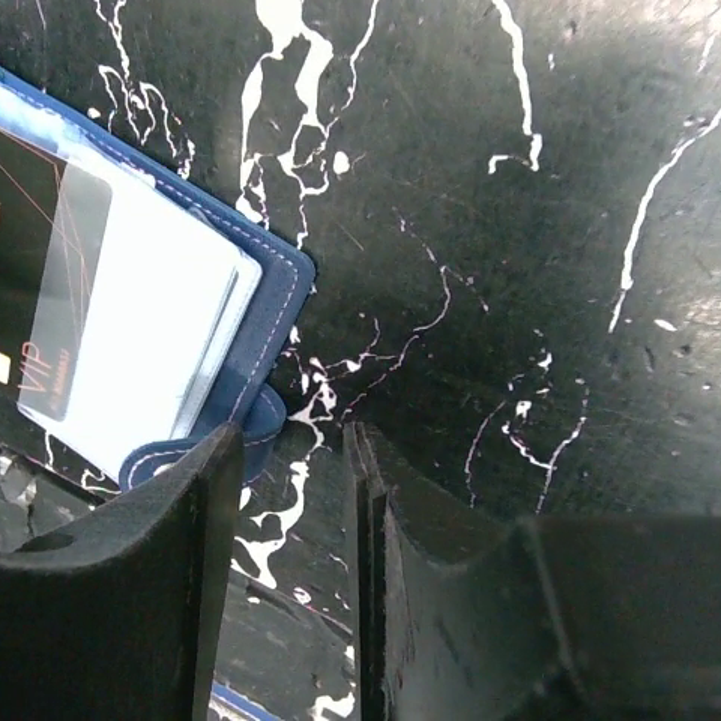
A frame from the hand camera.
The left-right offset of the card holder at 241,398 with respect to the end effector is fifteen millimetres left.
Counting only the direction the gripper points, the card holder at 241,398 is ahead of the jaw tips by nineteen millimetres.
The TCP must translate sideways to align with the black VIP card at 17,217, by seventy-six millimetres left.
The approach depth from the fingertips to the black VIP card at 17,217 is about fifty-four millimetres.
